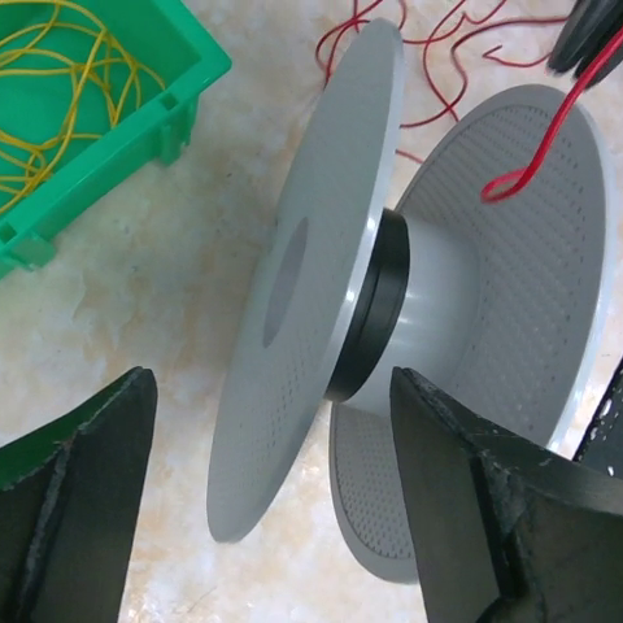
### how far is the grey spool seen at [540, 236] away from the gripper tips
8.9 centimeters.

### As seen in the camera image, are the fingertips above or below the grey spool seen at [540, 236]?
Below.

